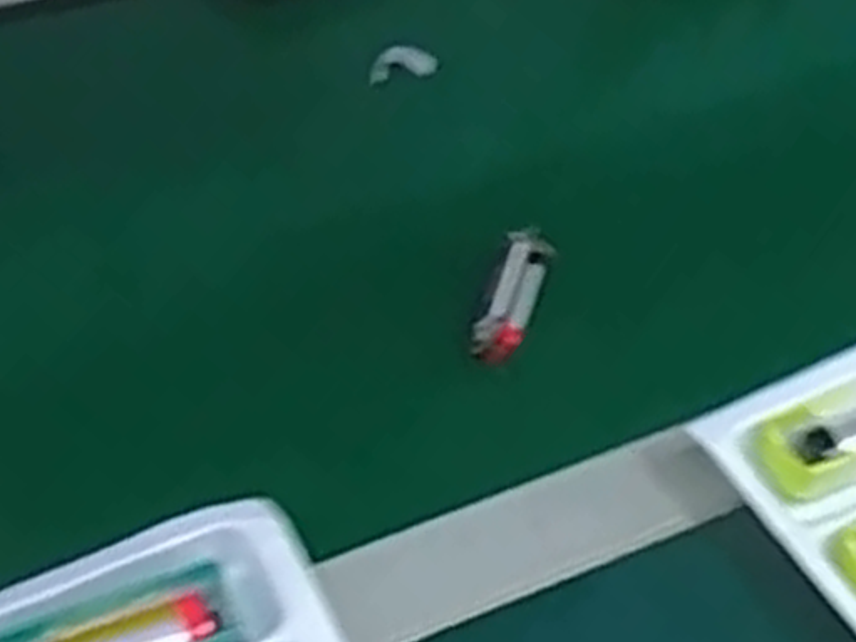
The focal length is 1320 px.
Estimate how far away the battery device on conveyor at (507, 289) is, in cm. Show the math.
Endpoints: (537, 232), (486, 363)
Physical span ≈ 5.9 cm
Span in the image = √((537 - 486)² + (363 - 232)²) = 141 px
Depth = focal length × physical span / span in the image = 1320 × 5.9 / 141 = 55.2 cm
